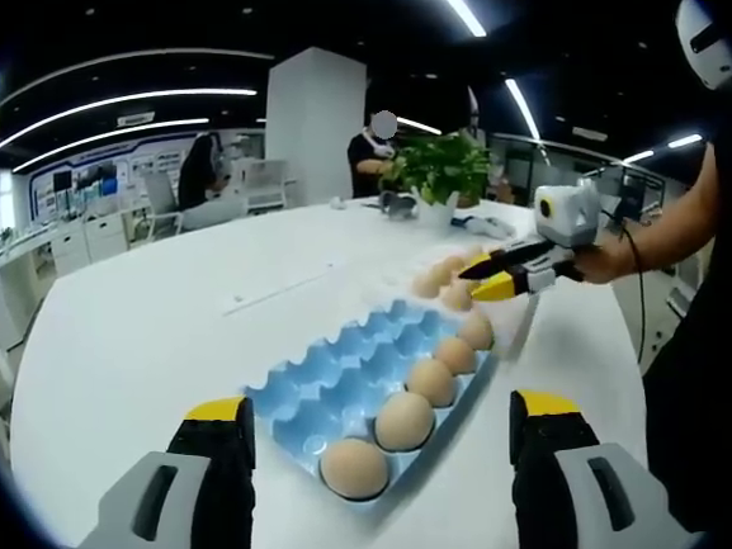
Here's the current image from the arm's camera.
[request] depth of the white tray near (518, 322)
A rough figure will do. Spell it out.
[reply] fourteen inches
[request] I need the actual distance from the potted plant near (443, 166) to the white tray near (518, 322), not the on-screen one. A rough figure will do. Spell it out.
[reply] twenty-three inches
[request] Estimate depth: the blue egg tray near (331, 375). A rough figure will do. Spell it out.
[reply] nine inches
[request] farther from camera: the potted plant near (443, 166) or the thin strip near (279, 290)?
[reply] the potted plant
